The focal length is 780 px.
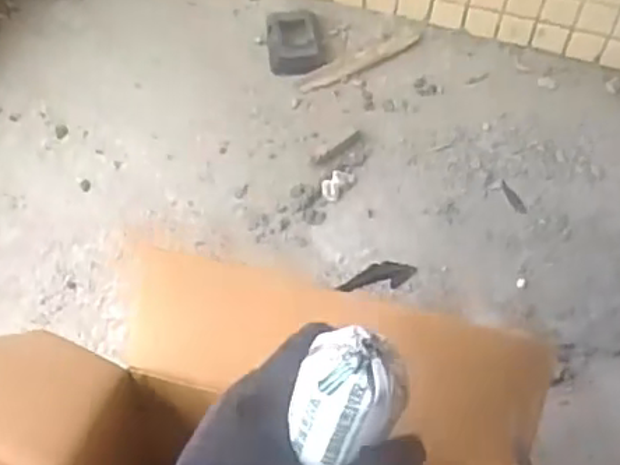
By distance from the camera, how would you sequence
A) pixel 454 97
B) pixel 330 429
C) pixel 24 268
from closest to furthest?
pixel 330 429 < pixel 24 268 < pixel 454 97

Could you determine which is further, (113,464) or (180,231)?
(180,231)

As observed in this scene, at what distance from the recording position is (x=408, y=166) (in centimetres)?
101.4

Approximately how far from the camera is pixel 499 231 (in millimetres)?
968

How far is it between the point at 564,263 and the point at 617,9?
353mm

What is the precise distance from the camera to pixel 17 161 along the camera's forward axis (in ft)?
3.253

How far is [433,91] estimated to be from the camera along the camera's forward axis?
1082 mm

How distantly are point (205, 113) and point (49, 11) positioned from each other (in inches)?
11.51

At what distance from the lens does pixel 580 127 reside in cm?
105.8

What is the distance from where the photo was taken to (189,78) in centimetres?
108.2

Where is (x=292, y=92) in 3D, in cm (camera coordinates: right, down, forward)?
(-2.4, -19.1, 107.0)

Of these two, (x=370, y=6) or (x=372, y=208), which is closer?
(x=372, y=208)

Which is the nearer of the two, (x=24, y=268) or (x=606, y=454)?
(x=606, y=454)

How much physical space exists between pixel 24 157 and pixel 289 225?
1.166 ft

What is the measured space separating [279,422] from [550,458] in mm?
553

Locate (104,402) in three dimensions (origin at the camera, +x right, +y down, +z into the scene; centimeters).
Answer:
(-15.2, 12.6, 57.3)

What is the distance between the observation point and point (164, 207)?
37.90 inches

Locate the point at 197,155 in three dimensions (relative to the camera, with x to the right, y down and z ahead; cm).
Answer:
(-14.4, -9.9, 100.0)

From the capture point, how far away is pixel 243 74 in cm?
108.5

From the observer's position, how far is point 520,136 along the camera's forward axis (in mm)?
1051

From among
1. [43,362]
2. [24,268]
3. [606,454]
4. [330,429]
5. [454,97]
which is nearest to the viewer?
[330,429]

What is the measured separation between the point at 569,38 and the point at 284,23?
15.54 inches

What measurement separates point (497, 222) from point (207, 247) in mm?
360
